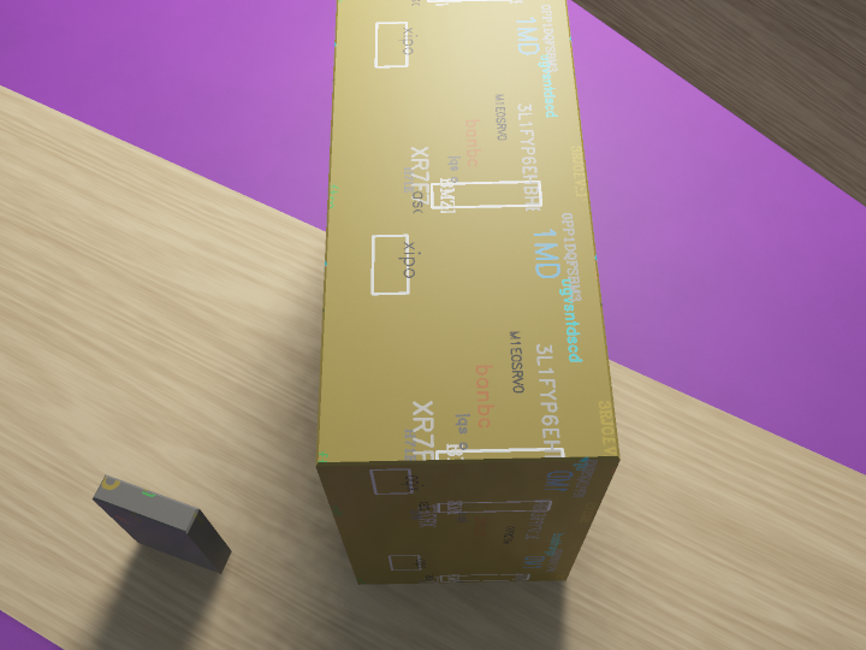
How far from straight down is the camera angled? around 28 deg
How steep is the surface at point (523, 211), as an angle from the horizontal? around 0 deg
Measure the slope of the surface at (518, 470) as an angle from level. around 90 deg
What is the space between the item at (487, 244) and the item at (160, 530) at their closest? around 5.0cm
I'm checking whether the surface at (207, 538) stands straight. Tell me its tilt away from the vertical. around 0 deg
